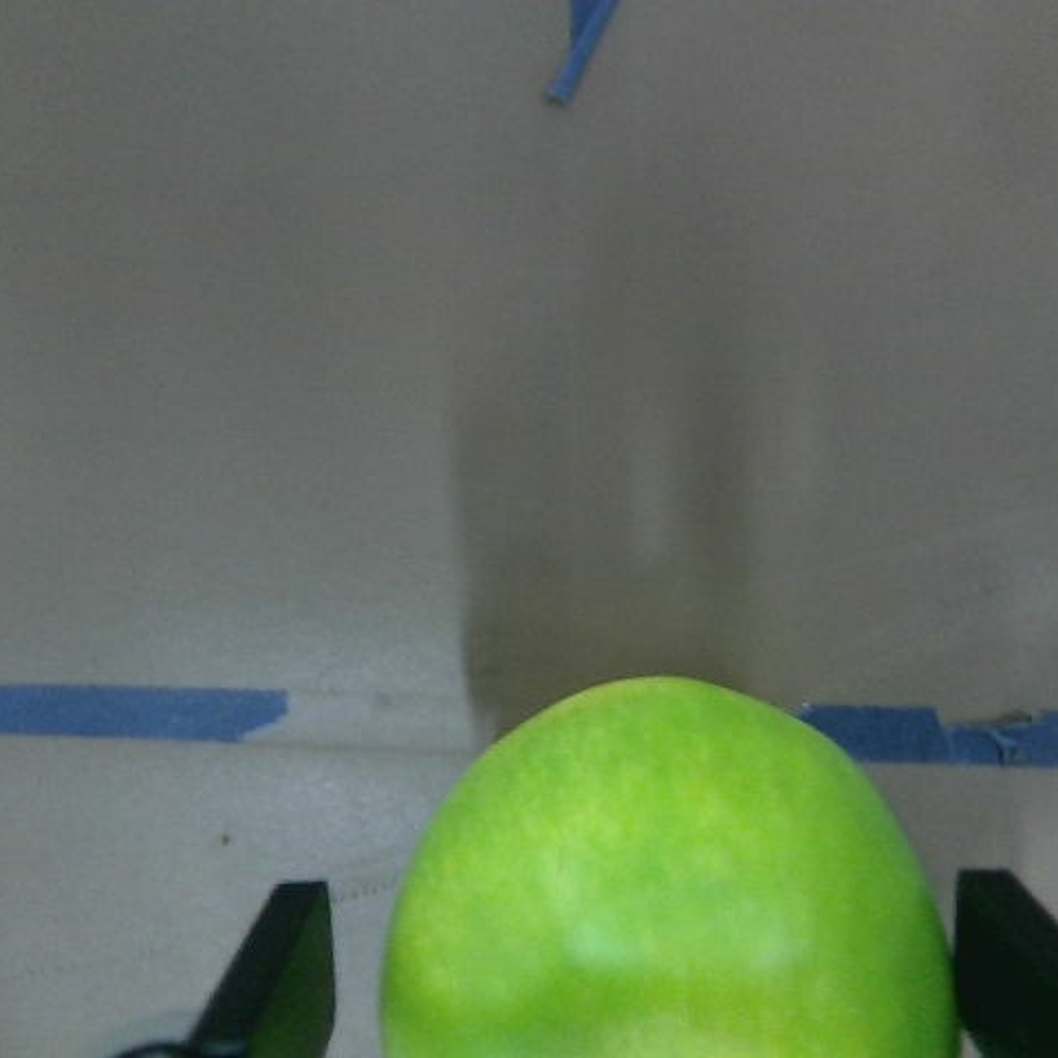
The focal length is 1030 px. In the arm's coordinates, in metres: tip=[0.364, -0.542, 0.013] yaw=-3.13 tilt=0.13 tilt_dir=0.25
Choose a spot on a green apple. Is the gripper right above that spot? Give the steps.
Green apple: pixel (666, 871)
Going straight down, the gripper lands at: (635, 898)
Gap right in the picture: about 0.005 m
Gap up in the picture: about 0.018 m
Picture right, in the arm's axes = (cos(yaw), sin(yaw)) = (cos(-3.13), sin(-3.13)) = (-1.000, -0.012)
Picture up, in the arm's axes = (-sin(yaw), cos(yaw)) = (0.012, -1.000)
Move = gap right * picture right + gap up * picture up = 0.005 * (-1.000, -0.012) + 0.018 * (0.012, -1.000) = (-0.005, -0.018) m
Target = tip + move = (0.364, -0.542) + (-0.005, -0.018) = (0.359, -0.560) m
Length of the move = sqrt((-0.005)^2 + (-0.018)^2) = 0.019 m
Lined up (within 0.02 m)? 0.019 < 0.02, so yes
